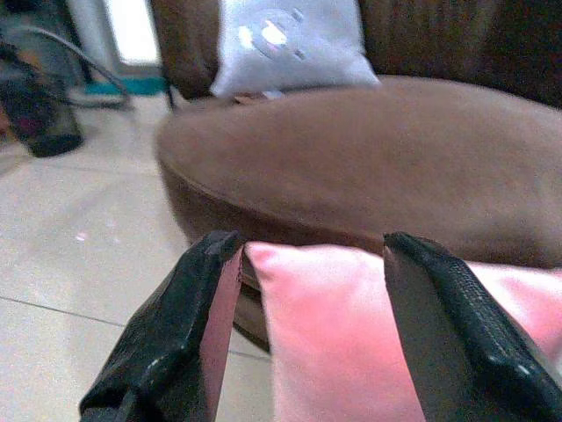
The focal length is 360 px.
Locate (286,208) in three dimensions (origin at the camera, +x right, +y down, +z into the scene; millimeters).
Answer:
(1, -4, 387)

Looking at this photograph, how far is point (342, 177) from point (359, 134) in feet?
0.249

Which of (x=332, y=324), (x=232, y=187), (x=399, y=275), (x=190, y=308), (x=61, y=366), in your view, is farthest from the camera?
(x=61, y=366)

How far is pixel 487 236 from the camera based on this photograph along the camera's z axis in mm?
335

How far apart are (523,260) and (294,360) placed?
23.6 cm

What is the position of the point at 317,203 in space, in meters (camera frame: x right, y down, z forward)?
(0.034, -0.010, 0.376)

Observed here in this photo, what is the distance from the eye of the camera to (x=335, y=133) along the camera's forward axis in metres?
0.432

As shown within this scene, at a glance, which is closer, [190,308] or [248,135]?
[190,308]

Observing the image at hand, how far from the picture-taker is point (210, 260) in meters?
0.076

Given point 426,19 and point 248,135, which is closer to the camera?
point 248,135

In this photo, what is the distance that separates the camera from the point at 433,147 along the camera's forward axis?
1.331 feet

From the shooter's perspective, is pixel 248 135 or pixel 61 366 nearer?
pixel 248 135

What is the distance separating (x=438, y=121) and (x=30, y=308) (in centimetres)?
85.2

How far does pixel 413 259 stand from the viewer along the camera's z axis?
82mm

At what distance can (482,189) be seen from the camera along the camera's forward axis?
1.190ft

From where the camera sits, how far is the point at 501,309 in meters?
0.065

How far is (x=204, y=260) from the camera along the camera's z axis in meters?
0.076

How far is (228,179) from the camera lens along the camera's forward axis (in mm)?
418

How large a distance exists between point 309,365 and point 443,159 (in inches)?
10.15

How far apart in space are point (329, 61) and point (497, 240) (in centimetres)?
36.5

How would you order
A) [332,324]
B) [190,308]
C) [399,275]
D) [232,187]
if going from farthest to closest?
[232,187], [332,324], [399,275], [190,308]

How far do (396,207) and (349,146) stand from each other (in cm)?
9.7

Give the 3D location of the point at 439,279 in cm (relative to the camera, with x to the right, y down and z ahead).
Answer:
(3.1, 1.3, 7.1)
